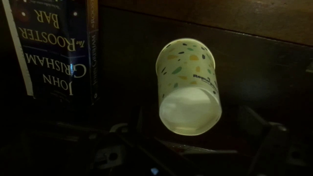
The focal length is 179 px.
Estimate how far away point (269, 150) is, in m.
0.089
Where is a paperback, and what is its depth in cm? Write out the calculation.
Pixel: (56, 48)
Edges: (17, 56), (96, 56)
Apparent span = 96 − 17 = 79 px
True span ≈ 11.2 cm
Depth = focal length × true span ÷ apparent span = 179 × 11.2 ÷ 79 = 25.4 cm
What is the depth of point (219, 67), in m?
0.272
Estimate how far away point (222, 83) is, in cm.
28.6
